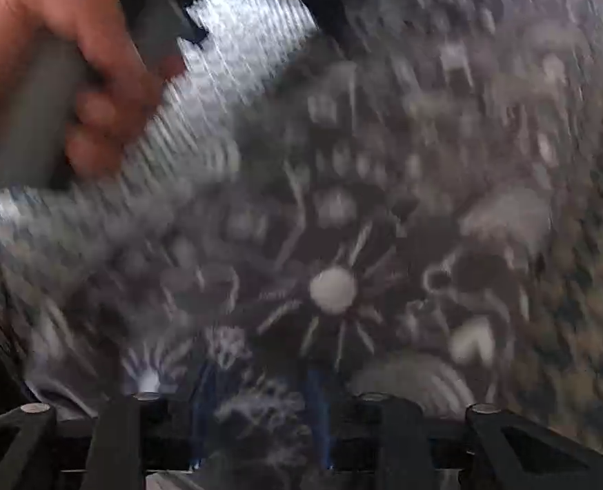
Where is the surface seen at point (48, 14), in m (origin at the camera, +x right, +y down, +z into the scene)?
(-0.083, -0.078, 0.145)

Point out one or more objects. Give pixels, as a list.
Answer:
- garment (357, 202)

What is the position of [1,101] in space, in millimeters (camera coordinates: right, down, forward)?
(-100, -49, 148)

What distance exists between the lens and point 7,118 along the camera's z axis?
0.494 feet

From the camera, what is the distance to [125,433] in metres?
0.078

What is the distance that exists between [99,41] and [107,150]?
4.0 centimetres

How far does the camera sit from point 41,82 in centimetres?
15.3

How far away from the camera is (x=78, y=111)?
163 millimetres

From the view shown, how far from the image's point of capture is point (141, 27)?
18.1 cm

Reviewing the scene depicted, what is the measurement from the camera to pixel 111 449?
72 mm

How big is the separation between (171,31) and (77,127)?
0.060 metres

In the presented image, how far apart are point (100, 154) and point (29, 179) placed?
2.7 cm

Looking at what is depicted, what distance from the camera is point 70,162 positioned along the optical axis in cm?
16.8

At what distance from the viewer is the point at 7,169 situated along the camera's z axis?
0.153 metres
